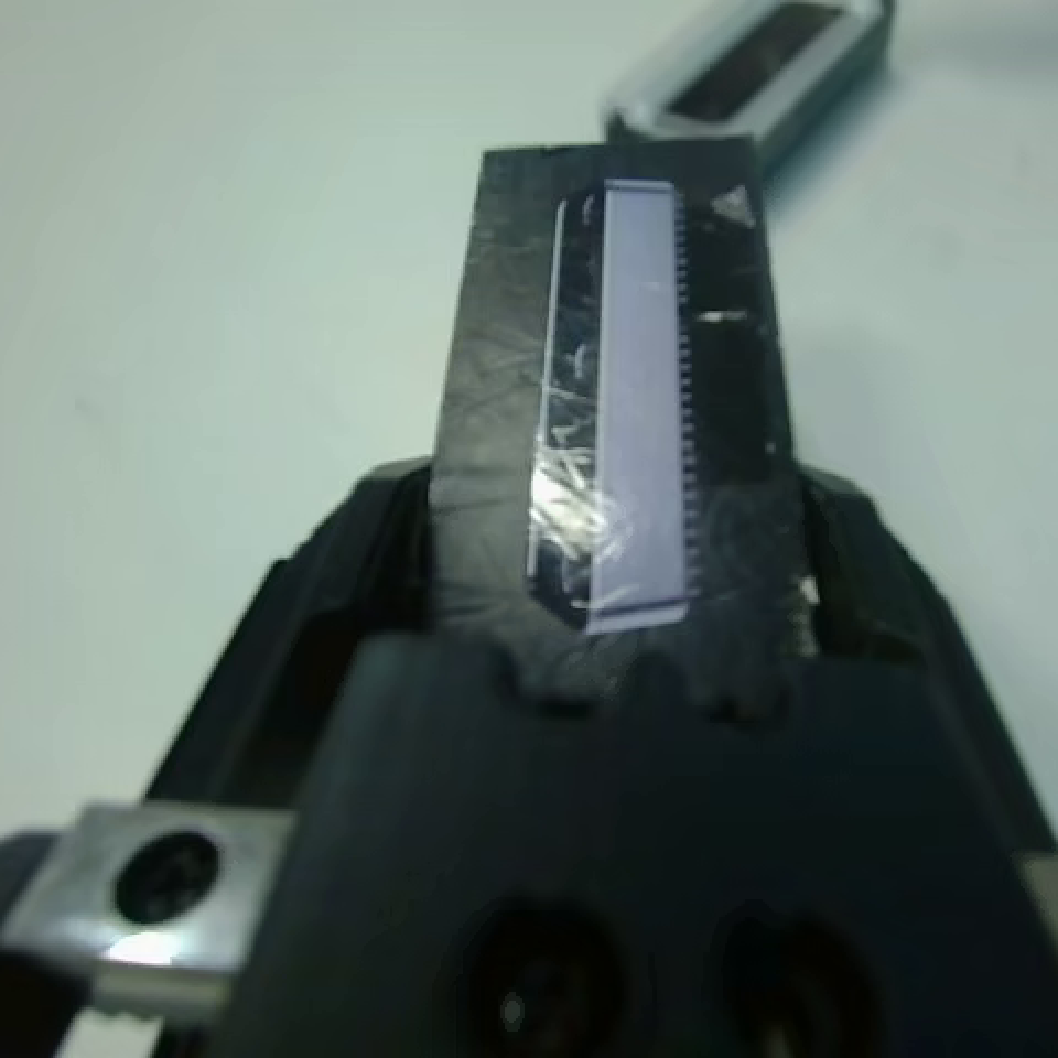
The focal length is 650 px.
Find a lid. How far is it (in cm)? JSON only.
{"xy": [616, 419], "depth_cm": 9.7}
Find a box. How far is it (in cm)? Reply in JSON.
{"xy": [761, 56], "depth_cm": 20.5}
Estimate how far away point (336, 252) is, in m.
0.218
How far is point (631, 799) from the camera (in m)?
0.047
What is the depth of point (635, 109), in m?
0.194
